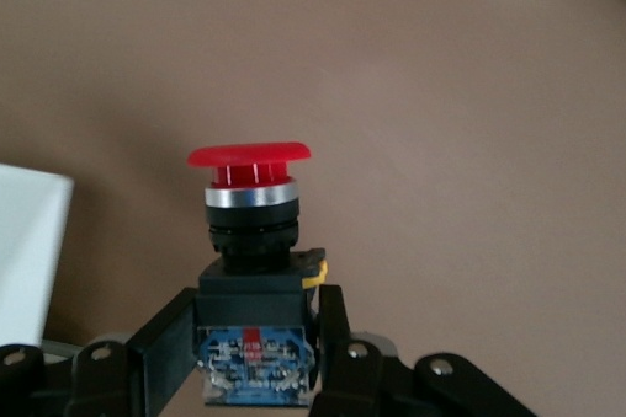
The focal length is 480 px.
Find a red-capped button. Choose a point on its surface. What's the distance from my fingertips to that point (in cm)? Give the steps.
Where the fingertips would meet: pixel (261, 313), depth ~ 16.4 cm
Red-capped button: pixel (242, 165), depth ~ 14.9 cm
Forward = object depth - fingertip depth = 14.9 - 16.4 = -1.5 cm
Right of the fingertips ~ -0.5 cm
Down from the fingertips ~ -5.2 cm
Total distance = sqrt(forward**2 + right**2 + down**2) = sqrt((-1.5)**2 + (-0.5)**2 + (-5.2)**2) = 5.4 cm
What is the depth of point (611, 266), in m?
0.429
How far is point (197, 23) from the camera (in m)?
0.449
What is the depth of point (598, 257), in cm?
43.0
